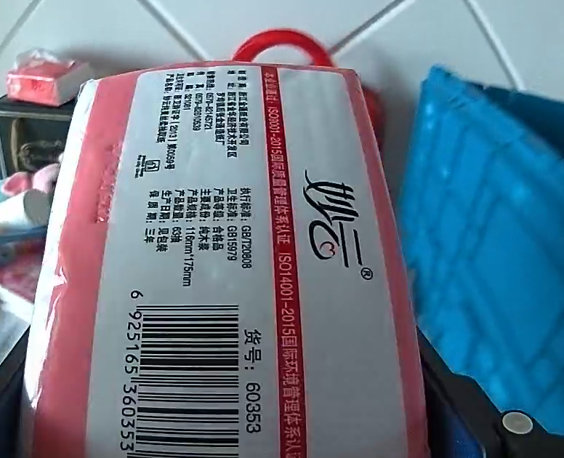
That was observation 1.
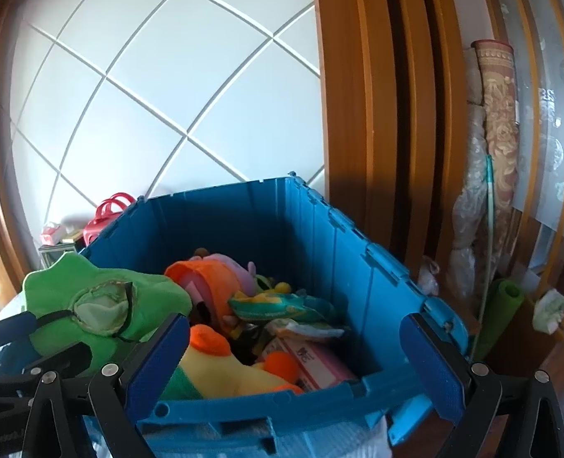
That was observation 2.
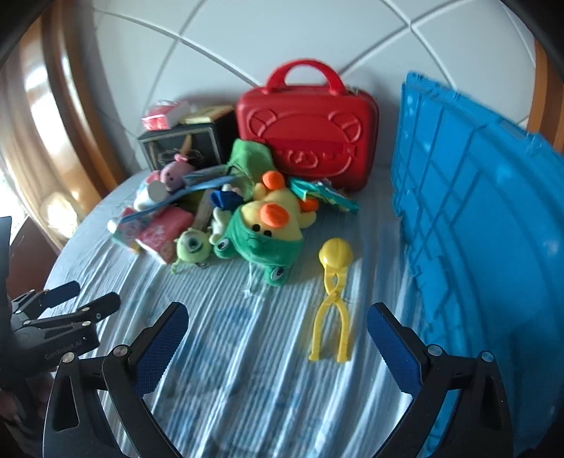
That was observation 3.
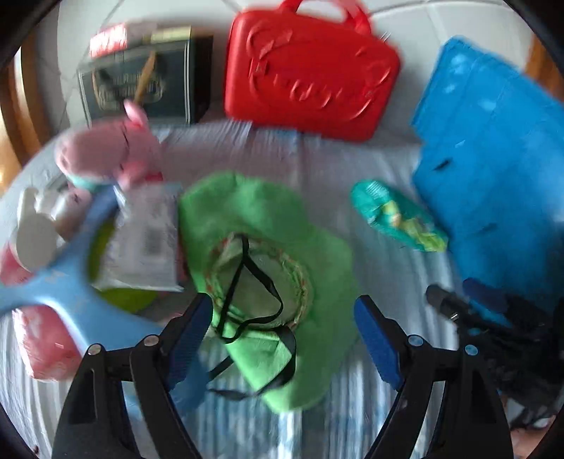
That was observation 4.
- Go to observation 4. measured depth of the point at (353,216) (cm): 28
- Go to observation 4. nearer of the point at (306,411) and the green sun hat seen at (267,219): point at (306,411)
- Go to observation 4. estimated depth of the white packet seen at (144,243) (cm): 15
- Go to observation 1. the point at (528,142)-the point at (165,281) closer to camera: point at (165,281)
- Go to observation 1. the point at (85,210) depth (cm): 10
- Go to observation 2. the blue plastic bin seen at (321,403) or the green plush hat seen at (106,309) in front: blue plastic bin
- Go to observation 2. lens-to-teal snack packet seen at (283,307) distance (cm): 29
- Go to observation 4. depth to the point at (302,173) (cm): 31
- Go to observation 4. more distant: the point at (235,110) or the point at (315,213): point at (235,110)
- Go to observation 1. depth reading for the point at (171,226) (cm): 10
